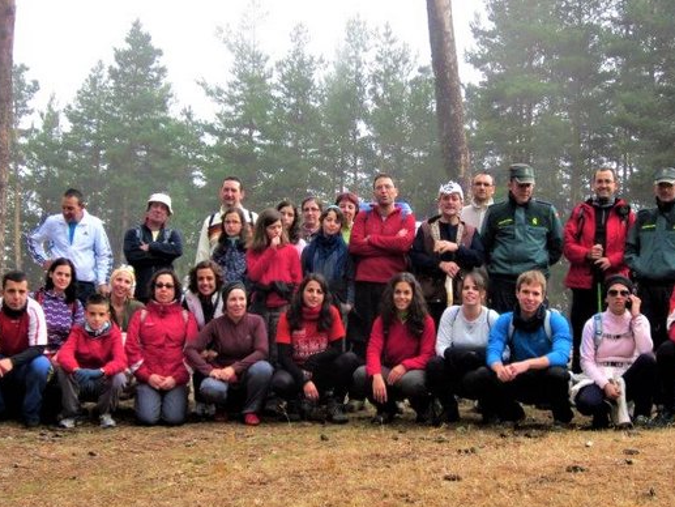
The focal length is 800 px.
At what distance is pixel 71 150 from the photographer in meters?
40.6

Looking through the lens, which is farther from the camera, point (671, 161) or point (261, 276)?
point (671, 161)

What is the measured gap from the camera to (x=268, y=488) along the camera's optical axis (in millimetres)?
5169

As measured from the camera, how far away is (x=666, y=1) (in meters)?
24.2

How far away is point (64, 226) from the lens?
29.5 ft

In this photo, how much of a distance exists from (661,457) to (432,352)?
2567 mm

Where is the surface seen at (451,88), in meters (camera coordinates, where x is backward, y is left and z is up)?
(-11.29, -1.61, 2.33)

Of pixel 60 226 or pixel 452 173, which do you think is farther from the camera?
pixel 452 173

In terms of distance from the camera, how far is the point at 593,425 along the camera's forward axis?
683 centimetres

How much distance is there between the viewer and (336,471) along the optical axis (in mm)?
5512

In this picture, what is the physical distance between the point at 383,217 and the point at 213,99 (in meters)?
29.6

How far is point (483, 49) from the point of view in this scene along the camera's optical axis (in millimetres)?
32563

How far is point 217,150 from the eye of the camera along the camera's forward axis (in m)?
34.4

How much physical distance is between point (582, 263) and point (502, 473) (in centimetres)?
335

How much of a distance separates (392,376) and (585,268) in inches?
89.1

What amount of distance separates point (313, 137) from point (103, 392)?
2734 cm

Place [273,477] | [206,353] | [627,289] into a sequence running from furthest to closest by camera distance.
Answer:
[206,353] → [627,289] → [273,477]

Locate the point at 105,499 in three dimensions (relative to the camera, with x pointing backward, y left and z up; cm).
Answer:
(-517, 149, -158)

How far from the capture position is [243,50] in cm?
4144

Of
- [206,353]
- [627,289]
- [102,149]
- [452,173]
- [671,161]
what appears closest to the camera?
[627,289]

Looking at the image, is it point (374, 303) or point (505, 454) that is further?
point (374, 303)

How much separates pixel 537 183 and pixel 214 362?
2563 cm

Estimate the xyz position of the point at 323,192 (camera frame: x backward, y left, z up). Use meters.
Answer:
(-35.20, 0.62, 2.66)
